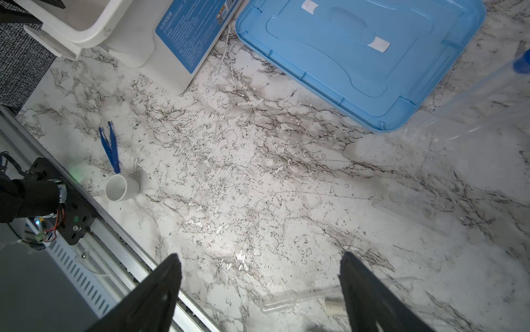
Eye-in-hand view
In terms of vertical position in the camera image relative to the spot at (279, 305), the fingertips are further up.
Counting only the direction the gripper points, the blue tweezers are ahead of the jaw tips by 27.5 centimetres.
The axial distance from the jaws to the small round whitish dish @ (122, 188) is 21.9 centimetres.
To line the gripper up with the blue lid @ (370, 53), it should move 18.7 centimetres to the right and 9.6 centimetres up.
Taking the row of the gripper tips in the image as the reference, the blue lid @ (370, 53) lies above it.
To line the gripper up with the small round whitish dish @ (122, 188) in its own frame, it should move 24.2 centimetres to the left and 10.7 centimetres down.
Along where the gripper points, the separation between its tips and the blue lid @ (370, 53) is 27.6 centimetres.
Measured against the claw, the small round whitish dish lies left.
